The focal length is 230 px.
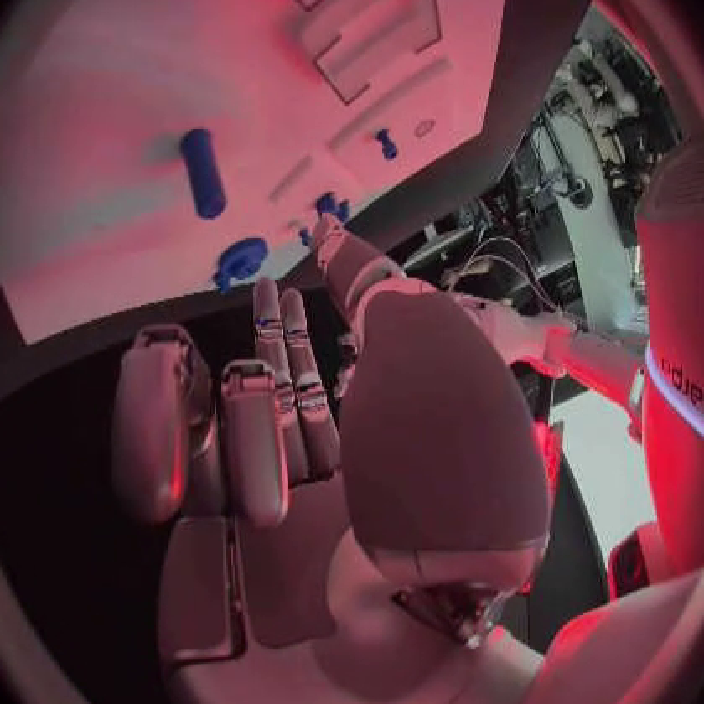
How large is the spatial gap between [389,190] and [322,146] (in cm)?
16.8

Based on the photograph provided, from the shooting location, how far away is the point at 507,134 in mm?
245

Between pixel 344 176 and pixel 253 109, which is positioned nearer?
pixel 253 109

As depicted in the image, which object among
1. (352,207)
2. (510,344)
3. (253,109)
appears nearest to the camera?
(253,109)

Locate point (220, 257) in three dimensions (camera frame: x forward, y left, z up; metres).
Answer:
(0.218, 0.148, 0.085)

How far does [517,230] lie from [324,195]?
2.160 ft

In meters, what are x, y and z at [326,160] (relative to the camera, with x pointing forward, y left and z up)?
(0.168, 0.022, 0.134)

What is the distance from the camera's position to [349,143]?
15.6 centimetres

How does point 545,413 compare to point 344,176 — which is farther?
point 545,413

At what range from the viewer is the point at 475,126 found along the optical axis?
0.659 ft

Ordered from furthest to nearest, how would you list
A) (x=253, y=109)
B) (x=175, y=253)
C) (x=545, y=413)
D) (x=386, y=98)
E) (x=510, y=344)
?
(x=545, y=413)
(x=510, y=344)
(x=175, y=253)
(x=386, y=98)
(x=253, y=109)

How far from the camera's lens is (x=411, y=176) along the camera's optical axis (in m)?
0.276

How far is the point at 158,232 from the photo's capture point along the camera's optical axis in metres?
0.123

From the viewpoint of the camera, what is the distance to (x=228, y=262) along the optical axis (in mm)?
220

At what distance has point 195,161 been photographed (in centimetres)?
8.0

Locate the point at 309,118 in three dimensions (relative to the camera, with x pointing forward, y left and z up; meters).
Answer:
(0.119, 0.029, 0.127)

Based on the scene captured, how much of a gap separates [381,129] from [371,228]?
0.273 m

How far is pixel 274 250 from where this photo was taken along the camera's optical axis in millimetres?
286

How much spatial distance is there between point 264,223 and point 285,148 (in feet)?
0.295

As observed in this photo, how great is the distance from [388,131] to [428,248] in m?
1.556

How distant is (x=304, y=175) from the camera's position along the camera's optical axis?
0.569ft

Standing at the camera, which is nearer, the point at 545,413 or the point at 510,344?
the point at 510,344

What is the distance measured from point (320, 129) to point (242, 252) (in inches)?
5.37
